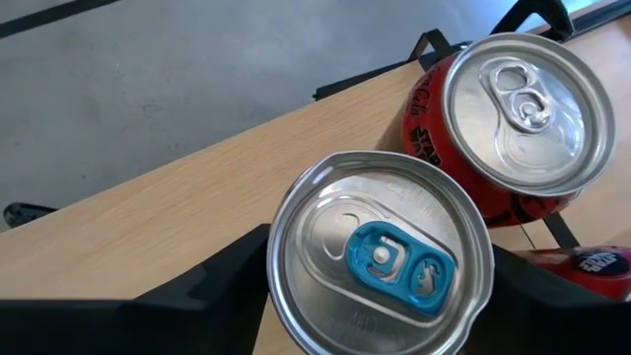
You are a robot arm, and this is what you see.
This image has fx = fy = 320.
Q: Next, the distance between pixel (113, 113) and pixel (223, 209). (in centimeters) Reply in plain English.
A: The real-world distance between pixel (113, 113) and pixel (223, 209) is approximately 128.7 cm.
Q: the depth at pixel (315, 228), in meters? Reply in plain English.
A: The distance from the camera to pixel (315, 228) is 0.078 m.
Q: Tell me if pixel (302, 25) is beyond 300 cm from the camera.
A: No.
